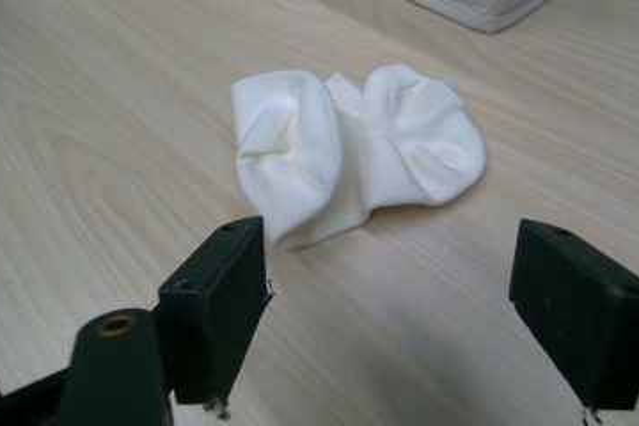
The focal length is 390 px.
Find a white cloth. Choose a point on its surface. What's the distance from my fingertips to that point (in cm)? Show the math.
Where the fingertips would meet: at (381, 235), depth ~ 11.2 cm
White cloth: at (391, 142), depth ~ 16.8 cm
Ahead = object depth - fingertip depth = 16.8 - 11.2 = 5.6 cm
Right of the fingertips ~ 0.9 cm
Down from the fingertips ~ -3.7 cm
Distance = sqrt(ahead**2 + right**2 + down**2) = sqrt(5.6**2 + 0.9**2 + (-3.7)**2) = 6.8 cm
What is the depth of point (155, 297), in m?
0.150
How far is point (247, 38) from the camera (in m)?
0.234
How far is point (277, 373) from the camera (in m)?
0.132
